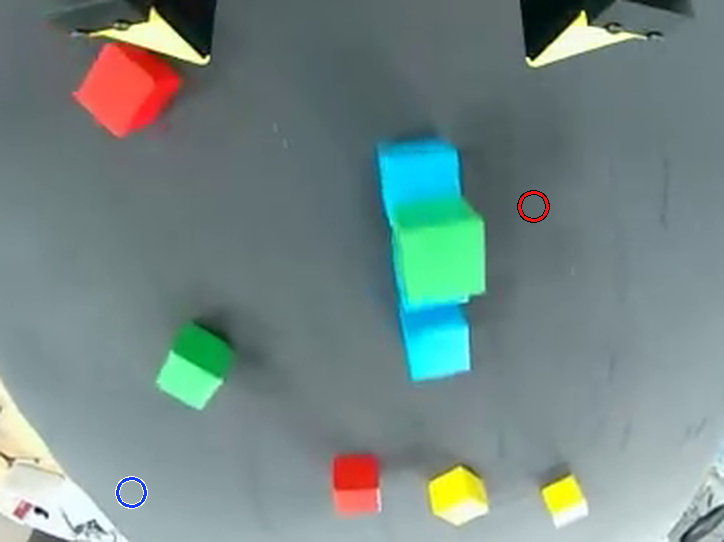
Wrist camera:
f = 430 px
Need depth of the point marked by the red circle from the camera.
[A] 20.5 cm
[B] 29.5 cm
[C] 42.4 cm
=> A
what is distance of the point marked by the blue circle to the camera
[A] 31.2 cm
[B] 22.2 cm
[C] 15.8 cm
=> A
